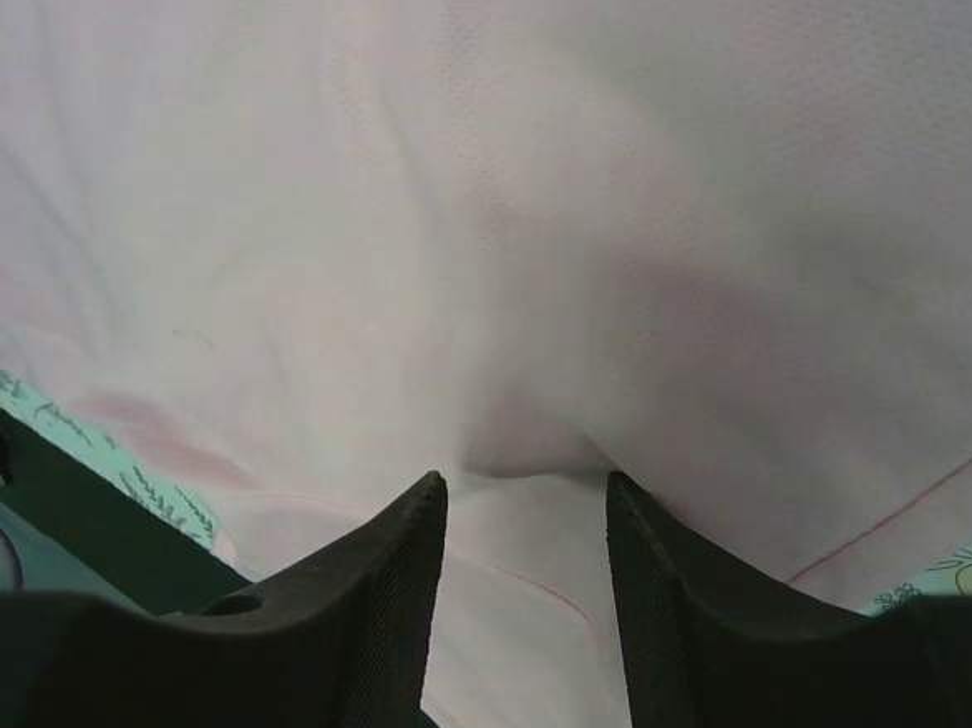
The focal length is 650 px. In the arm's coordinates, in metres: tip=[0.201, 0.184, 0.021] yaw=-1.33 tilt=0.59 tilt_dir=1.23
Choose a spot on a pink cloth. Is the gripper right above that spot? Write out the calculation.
Pink cloth: pixel (717, 247)
Spot straight below the gripper: (547, 462)
Error right in the image: about 0.033 m
Error up in the image: about 0.059 m
Image right, in the arm's axes = (cos(yaw), sin(yaw)) = (cos(-1.33), sin(-1.33)) = (0.238, -0.971)
Image up, in the arm's axes = (-sin(yaw), cos(yaw)) = (0.971, 0.238)
Move = error right * image right + error up * image up = 0.033 * (0.238, -0.971) + 0.059 * (0.971, 0.238) = (0.065, -0.018) m
Target = tip + move = (0.201, 0.184) + (0.065, -0.018) = (0.266, 0.166) m
Length of the move = sqrt(0.065^2 + (-0.018)^2) = 0.067 m
Lined up (within 0.02 m)? 0.067 >= 0.02, so no
